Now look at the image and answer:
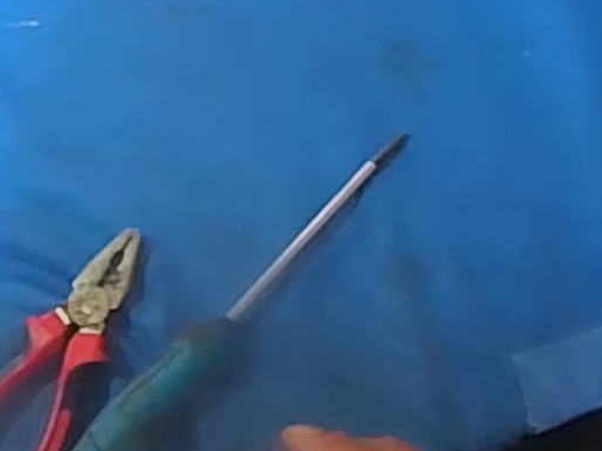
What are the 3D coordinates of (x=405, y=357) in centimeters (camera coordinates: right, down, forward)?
(5.4, 6.8, 45.4)

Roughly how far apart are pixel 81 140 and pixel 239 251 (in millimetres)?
113

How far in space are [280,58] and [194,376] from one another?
7.48 inches

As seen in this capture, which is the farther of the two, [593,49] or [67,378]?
[593,49]

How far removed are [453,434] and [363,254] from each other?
0.10 meters

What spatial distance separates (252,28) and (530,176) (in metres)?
0.18

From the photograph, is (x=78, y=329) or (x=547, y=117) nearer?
(x=78, y=329)

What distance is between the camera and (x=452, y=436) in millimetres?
440

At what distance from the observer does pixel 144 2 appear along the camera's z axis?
0.52m

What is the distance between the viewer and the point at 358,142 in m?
0.49

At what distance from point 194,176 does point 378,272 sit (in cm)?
11.5

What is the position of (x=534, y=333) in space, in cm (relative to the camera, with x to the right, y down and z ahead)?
(12.3, 5.7, 46.4)

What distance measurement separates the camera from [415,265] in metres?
0.47

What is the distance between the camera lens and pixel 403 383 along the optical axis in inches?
17.63

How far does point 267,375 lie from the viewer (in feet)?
1.46

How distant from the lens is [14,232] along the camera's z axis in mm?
475

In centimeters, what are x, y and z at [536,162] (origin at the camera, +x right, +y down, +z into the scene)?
(12.9, -3.5, 49.0)

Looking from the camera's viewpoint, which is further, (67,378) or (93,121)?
(93,121)

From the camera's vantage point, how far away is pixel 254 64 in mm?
507

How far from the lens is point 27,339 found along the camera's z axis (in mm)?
443

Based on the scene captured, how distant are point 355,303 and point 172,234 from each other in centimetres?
10.6
